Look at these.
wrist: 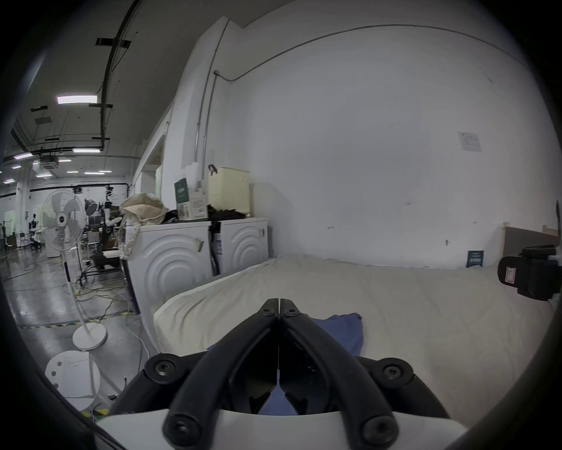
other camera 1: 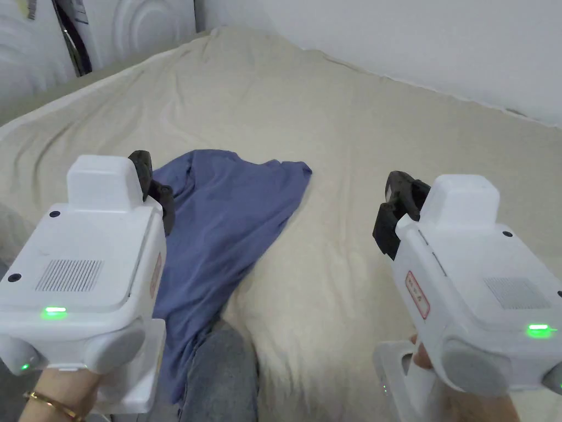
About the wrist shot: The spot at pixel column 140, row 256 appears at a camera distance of 2 ft.
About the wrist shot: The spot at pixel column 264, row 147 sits 6 ft from the camera.
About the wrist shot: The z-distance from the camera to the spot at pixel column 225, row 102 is 7 ft.
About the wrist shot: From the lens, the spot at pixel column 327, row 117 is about 4 ft away.
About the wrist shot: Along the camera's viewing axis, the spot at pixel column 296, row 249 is 5 ft out.
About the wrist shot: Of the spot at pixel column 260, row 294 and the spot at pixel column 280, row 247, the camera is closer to the spot at pixel column 260, row 294.
